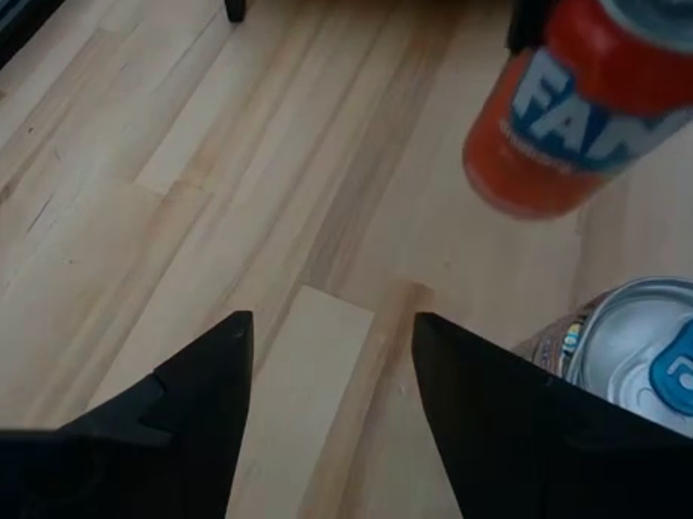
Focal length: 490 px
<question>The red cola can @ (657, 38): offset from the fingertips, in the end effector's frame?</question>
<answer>9 cm to the right / 7 cm up / 5 cm forward.</answer>
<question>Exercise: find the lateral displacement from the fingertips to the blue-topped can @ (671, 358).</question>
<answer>8 cm to the right.</answer>
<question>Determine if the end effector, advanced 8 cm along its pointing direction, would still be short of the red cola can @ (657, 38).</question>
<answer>No.</answer>
